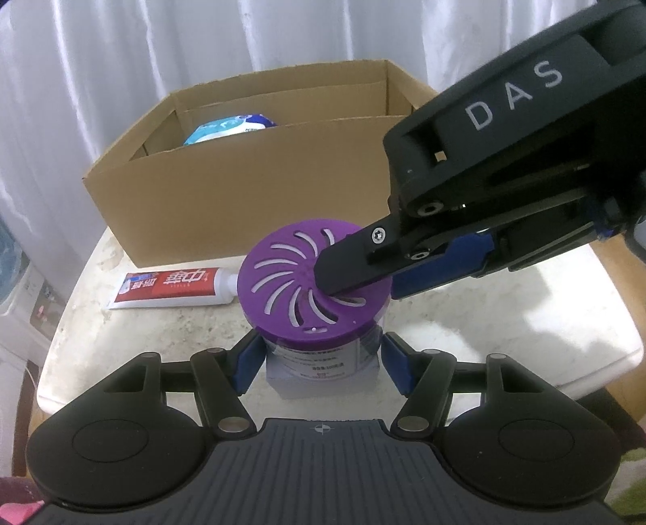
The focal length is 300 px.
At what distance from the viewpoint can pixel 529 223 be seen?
99 mm

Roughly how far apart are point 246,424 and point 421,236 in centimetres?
6.3

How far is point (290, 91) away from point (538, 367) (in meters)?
0.383

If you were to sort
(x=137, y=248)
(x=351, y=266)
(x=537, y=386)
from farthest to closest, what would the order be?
(x=137, y=248) → (x=351, y=266) → (x=537, y=386)

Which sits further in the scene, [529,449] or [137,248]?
[137,248]

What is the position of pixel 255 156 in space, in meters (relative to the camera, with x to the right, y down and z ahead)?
(-0.046, -0.072, 0.184)

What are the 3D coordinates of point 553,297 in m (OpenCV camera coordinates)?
(0.182, 0.024, 0.192)

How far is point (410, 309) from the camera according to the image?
20.1 centimetres

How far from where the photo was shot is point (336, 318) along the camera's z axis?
10.5 cm

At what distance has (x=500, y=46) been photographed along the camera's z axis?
375 mm

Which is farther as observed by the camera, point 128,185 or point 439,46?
point 439,46

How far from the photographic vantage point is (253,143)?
0.177 metres

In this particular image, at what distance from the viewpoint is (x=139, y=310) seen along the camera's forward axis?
0.720 feet

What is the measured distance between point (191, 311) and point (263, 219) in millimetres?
91

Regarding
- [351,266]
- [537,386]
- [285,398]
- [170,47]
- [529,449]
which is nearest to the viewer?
[529,449]

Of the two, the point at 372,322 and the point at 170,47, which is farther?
the point at 170,47

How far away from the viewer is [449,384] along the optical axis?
0.078 metres

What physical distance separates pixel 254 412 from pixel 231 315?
76mm

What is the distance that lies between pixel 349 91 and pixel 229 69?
0.716ft

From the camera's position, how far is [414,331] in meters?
0.190

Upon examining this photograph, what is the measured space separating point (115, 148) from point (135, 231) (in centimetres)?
8.5

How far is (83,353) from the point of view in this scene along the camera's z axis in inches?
7.56

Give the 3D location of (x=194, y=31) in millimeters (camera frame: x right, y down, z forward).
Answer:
(-212, -376, 337)
